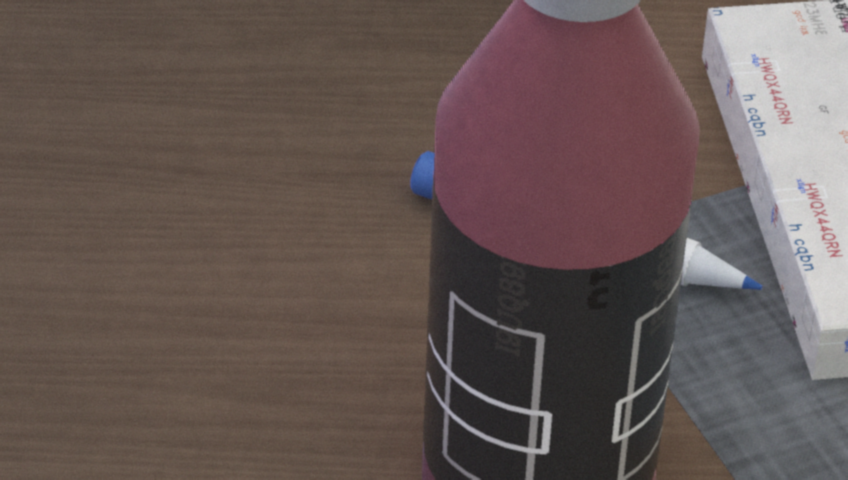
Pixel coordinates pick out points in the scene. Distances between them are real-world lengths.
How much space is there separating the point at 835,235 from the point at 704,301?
0.138ft

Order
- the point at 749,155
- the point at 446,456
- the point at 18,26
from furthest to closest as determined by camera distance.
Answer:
1. the point at 18,26
2. the point at 749,155
3. the point at 446,456

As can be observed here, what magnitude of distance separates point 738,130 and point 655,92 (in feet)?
0.668

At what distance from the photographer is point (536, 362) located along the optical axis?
630mm

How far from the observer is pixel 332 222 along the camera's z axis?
0.778 meters

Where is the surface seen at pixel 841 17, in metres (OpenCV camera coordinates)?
(0.131, -0.070, 0.822)

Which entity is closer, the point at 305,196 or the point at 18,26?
the point at 305,196

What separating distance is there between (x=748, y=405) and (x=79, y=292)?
19.3 cm

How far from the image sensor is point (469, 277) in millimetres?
623

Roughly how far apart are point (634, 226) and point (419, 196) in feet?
0.623

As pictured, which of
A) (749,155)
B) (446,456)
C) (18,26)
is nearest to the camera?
(446,456)

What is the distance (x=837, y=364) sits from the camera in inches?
28.78

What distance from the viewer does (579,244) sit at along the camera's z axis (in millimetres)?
603

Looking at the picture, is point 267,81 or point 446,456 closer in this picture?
point 446,456

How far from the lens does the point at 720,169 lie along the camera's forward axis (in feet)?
2.625

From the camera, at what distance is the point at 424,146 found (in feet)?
2.638

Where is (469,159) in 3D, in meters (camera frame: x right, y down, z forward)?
(0.010, -0.019, 0.603)

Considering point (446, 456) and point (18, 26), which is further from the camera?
point (18, 26)

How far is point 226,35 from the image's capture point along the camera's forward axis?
2.760 ft

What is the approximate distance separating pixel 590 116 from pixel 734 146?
8.70 inches

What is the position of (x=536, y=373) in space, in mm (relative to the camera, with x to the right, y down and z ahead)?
(27, 32, 633)

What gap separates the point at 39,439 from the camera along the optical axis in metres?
0.711

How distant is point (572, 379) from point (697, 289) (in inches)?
5.33
